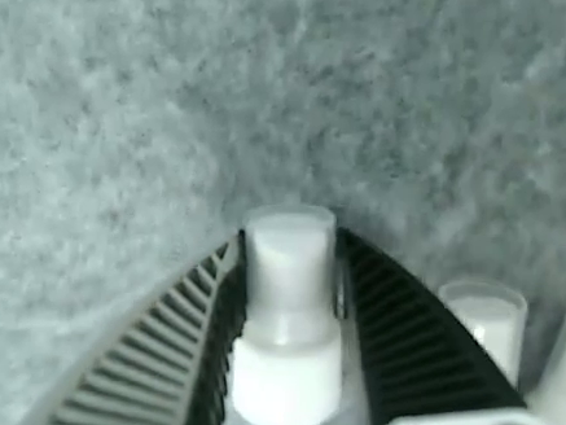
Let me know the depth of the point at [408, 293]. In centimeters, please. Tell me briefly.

Approximately 11.3 centimetres.

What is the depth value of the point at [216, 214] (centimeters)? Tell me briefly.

Close to 13.6 centimetres.

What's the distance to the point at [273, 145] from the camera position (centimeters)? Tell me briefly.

It's 13.1 centimetres away.

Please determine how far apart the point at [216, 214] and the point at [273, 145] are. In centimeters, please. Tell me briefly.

~2.1 centimetres

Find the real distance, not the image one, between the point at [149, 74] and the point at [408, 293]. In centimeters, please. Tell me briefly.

Straight line: 7.2 centimetres.

